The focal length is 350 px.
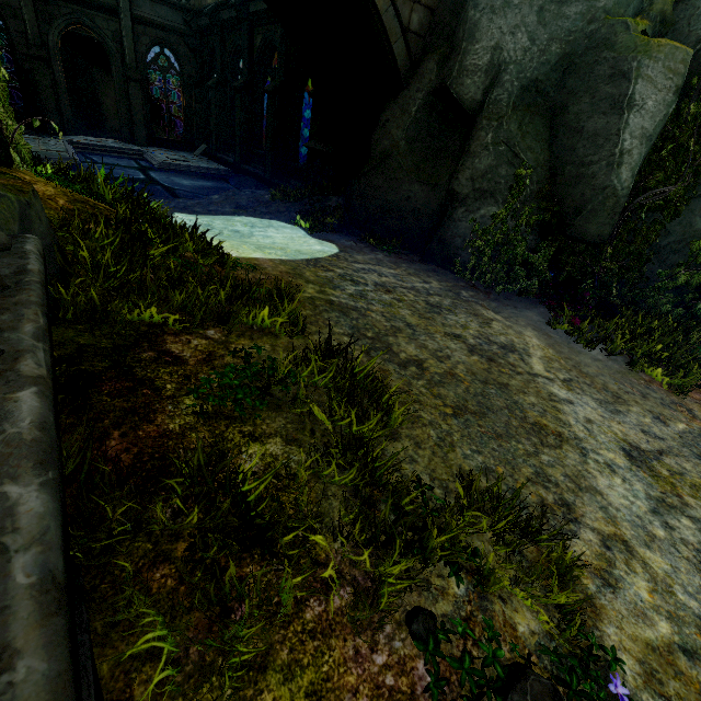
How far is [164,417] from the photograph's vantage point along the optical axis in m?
2.13

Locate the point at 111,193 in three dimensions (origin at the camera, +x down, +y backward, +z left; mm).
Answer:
(-1965, -4383, 2993)

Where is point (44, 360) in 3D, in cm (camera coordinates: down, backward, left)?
(4, -124, 108)

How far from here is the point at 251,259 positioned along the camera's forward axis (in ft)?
17.2

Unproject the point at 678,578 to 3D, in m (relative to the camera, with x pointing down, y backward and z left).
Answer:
(1.55, -2.38, -2.23)

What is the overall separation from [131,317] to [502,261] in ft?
22.3

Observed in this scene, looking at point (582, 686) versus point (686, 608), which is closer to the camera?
point (582, 686)

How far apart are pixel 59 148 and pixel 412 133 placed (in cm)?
1380

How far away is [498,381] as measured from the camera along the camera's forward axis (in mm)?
4125

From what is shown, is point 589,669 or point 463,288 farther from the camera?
point 463,288

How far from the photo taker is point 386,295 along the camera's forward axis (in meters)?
5.70

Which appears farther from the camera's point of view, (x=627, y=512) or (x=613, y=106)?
(x=613, y=106)

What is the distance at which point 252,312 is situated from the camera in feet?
10.4

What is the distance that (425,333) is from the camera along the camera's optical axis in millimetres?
4734

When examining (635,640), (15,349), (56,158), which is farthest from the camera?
(56,158)

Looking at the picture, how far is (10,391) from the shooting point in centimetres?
107

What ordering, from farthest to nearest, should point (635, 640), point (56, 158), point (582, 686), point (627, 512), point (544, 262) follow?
point (56, 158)
point (544, 262)
point (627, 512)
point (635, 640)
point (582, 686)

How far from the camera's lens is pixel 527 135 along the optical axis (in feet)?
21.5

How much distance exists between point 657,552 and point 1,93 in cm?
725

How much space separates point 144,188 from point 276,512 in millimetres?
4366

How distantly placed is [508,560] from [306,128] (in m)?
29.3

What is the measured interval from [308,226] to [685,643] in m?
9.02

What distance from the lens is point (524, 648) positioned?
1.71 metres
